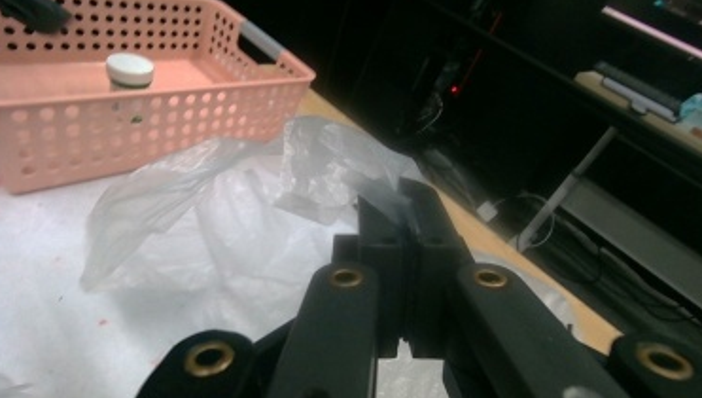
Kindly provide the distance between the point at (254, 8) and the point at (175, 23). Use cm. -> About 99.1 centimetres, straight-line.
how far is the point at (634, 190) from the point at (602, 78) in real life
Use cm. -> About 54.6 centimetres apart.
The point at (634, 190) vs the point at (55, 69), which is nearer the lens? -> It looks like the point at (55, 69) is nearer.
